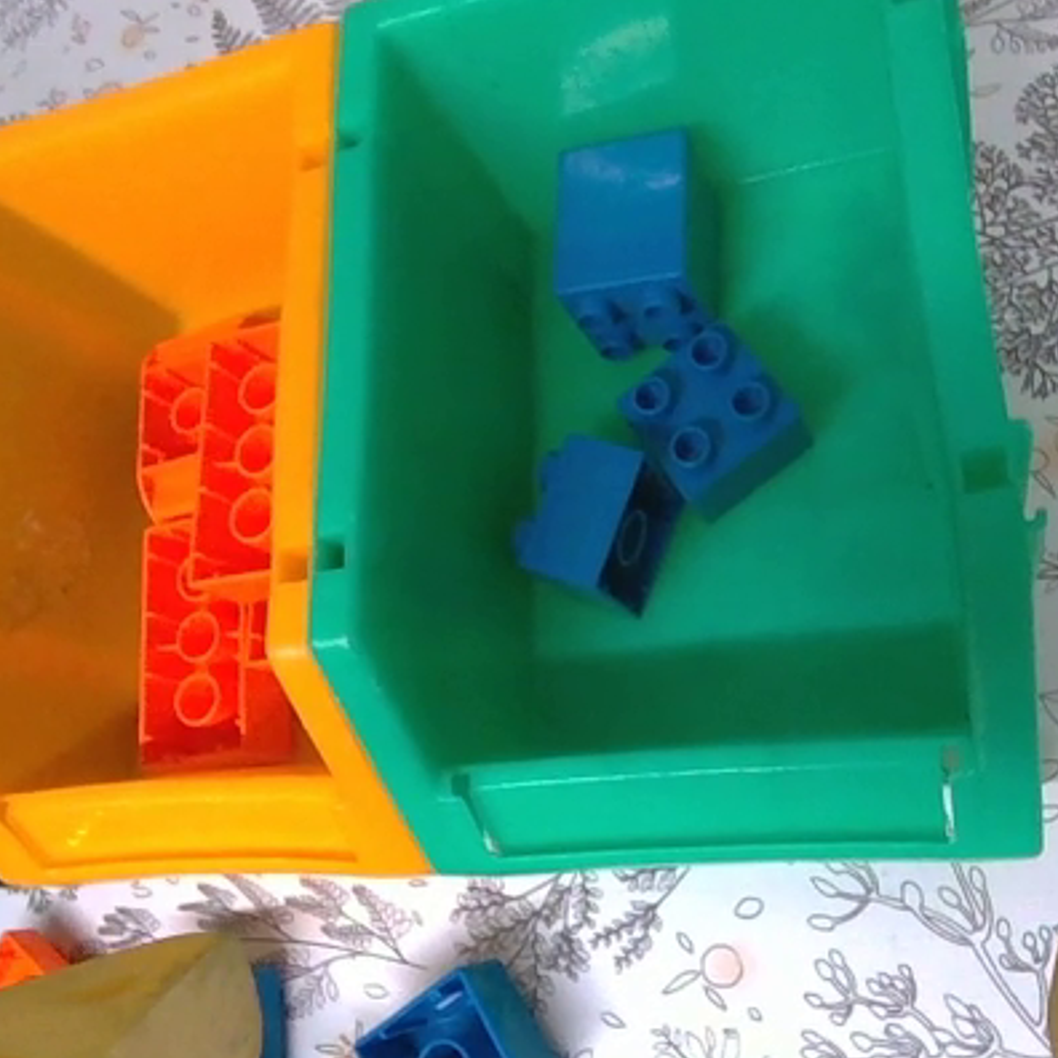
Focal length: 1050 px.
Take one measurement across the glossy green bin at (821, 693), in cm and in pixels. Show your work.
Actual span ≈ 11.9 cm
Edges: (323, 411), (999, 391)
Span in the image = √((999 − 323)² + (411 − 391)²) = 676 px
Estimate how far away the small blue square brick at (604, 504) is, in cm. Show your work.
Actual span ≈ 3.2 cm
Edges: (573, 586), (627, 446)
Span in the image = √((627 − 573)² + (586 − 446)²) = 150 px
Distance = focal length × actual span ÷ span in the image = 1050 × 3.2 ÷ 150 = 22.4 cm
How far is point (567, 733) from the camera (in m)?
0.245
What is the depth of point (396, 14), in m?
0.214
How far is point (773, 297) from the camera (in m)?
0.255
